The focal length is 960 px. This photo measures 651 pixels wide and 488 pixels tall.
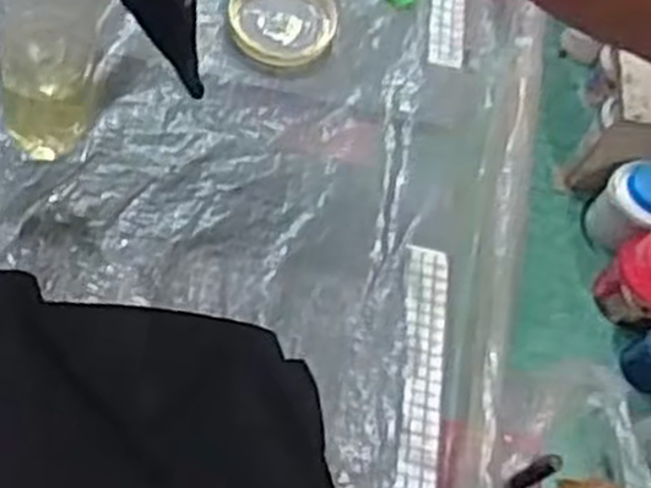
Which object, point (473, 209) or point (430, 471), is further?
point (473, 209)

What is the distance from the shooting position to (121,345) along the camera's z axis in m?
0.67

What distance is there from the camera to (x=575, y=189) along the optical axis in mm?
1918

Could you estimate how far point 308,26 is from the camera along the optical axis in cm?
82.6

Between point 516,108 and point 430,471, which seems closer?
point 430,471

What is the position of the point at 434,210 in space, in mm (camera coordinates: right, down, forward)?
(79, -27, 766)

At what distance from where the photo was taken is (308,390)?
0.68m

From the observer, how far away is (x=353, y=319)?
0.72 m

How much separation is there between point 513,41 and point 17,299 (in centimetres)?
46.7

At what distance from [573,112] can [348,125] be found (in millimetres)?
1115

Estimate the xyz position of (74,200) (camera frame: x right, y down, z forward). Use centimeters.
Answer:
(-19.0, -3.2, 70.7)

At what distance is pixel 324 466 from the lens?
66.0cm

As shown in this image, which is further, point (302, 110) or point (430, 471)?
point (302, 110)

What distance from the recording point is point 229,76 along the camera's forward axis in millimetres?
796

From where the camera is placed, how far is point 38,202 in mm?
699

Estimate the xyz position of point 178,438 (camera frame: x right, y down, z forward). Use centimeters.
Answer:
(-10.0, 13.1, 65.3)

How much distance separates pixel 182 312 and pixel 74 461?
0.13 m

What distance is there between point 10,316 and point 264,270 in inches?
7.46

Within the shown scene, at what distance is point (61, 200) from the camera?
704 millimetres

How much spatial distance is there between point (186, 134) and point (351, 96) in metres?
0.15

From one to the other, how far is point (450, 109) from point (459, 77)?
3.8 cm
